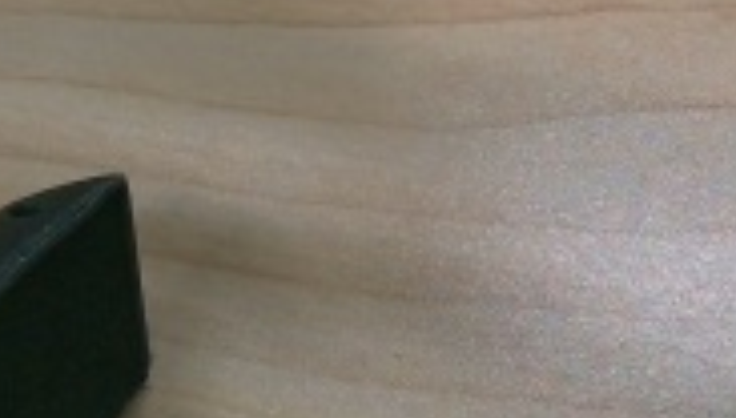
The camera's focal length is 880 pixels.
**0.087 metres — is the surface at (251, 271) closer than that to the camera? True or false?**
false

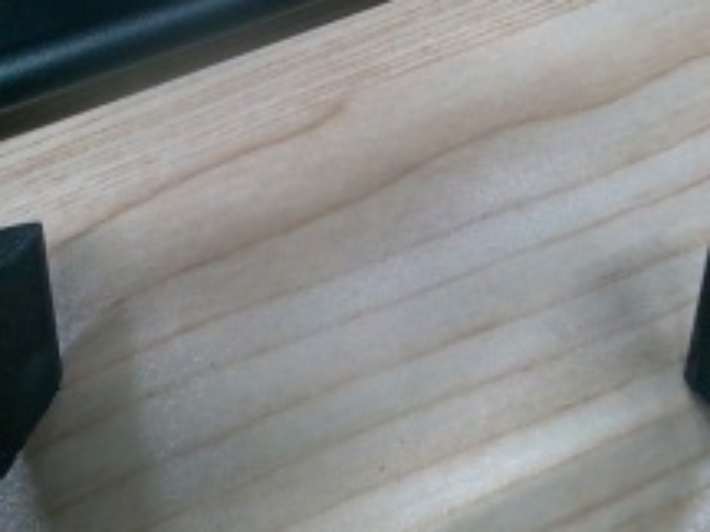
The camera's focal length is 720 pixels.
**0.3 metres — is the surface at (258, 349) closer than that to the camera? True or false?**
true

